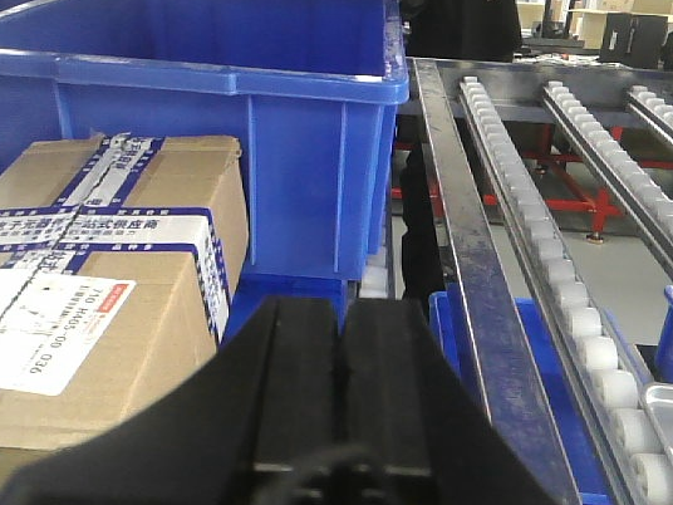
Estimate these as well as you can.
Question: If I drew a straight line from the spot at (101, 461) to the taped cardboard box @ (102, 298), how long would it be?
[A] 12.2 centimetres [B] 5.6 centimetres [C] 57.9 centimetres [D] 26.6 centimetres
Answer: [D] 26.6 centimetres

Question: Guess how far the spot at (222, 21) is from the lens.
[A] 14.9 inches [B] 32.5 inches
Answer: [B] 32.5 inches

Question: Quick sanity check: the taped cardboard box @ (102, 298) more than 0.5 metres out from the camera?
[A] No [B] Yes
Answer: [A] No

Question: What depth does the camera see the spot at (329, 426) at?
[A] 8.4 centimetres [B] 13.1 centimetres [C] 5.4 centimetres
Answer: [A] 8.4 centimetres

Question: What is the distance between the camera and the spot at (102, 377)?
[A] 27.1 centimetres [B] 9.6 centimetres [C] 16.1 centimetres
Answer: [A] 27.1 centimetres

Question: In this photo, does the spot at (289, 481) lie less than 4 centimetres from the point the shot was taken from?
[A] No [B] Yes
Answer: [A] No

